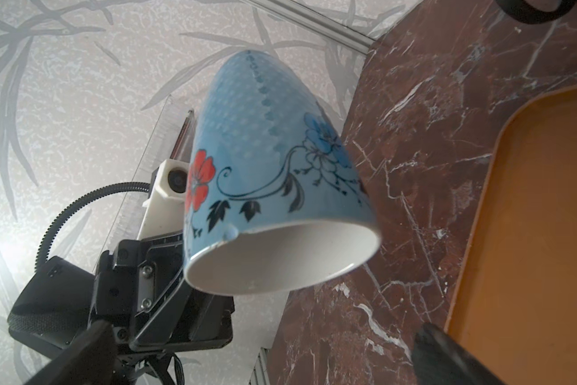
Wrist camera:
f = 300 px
[request] Along the horizontal axis of the image, is the handle at (518, 9) left or right of the mug at (280, 223)?
[reply] Right.
[request] To be centred horizontally in the shot, must the orange tray at (575, 312) move to the right or to the left?
[reply] Left.
[request] Measured from the mug at (280, 223), is the handle at (518, 9) up or down in the camera frame?
[reply] Up.
[request] Down or up: in the picture, where is the orange tray at (575, 312) compared with the mug at (280, 223)?
[reply] Down.
